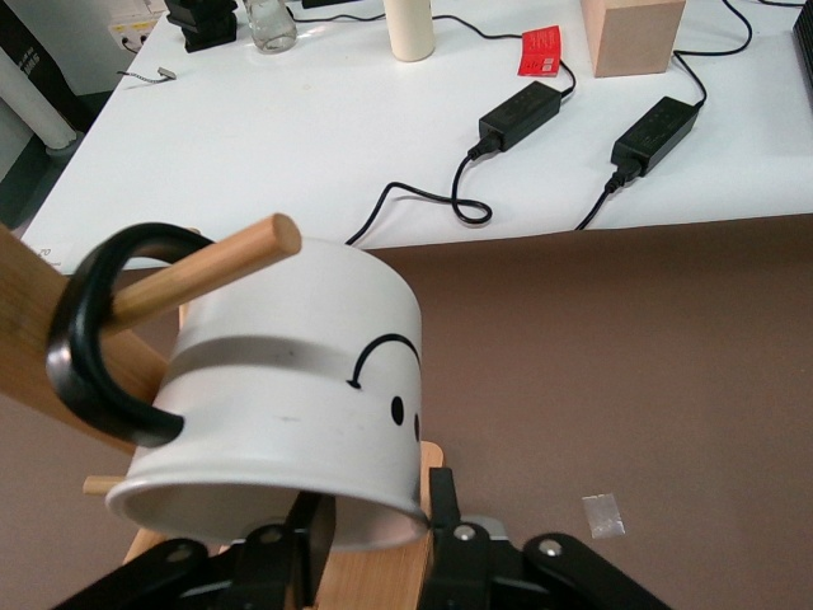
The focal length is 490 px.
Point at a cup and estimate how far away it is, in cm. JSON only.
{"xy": [292, 384], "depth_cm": 13.7}
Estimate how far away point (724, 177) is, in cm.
53.9
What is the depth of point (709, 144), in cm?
56.8
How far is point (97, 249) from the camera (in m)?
0.12
